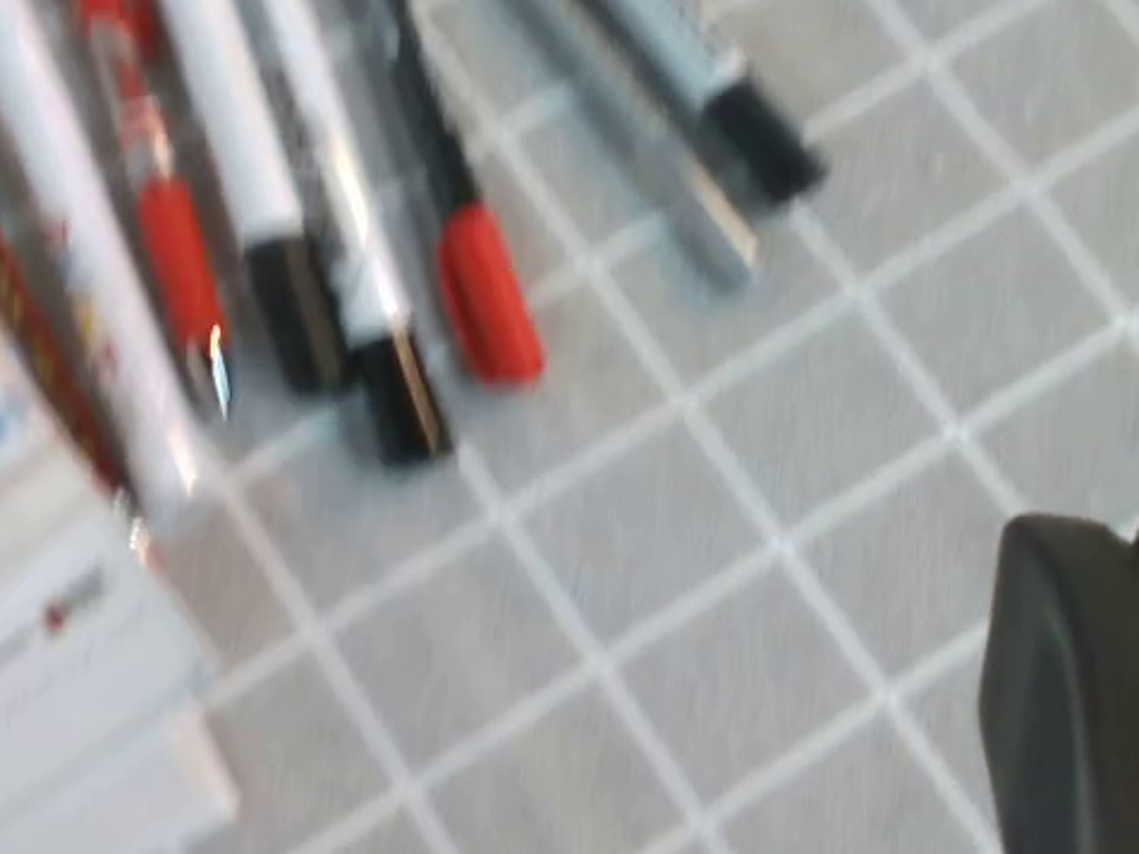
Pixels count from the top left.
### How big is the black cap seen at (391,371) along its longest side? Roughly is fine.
around 3cm

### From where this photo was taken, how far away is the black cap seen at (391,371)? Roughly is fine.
around 31cm

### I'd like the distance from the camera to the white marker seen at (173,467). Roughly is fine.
around 31cm

